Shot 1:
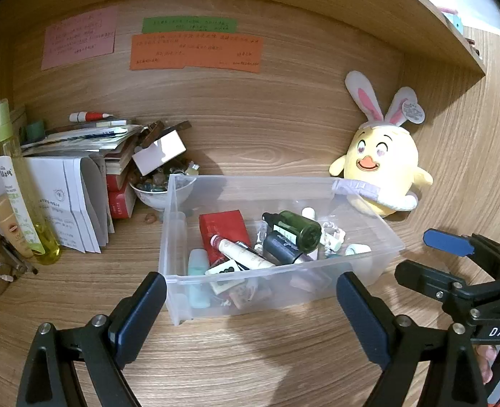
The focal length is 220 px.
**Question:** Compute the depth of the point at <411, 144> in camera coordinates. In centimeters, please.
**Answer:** about 30.7 centimeters

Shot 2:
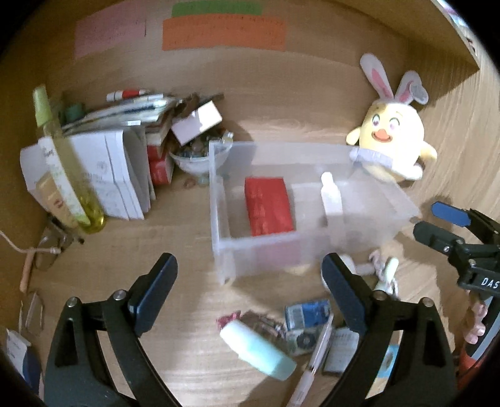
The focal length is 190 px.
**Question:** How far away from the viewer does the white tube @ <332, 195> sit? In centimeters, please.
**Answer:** about 27.8 centimeters

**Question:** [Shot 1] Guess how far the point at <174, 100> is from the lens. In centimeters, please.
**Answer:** about 31.3 centimeters

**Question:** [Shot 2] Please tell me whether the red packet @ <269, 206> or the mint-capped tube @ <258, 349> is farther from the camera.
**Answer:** the red packet

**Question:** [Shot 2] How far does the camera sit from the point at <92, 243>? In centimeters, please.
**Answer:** about 20.2 centimeters

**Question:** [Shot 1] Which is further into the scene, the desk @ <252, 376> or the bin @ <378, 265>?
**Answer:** the bin

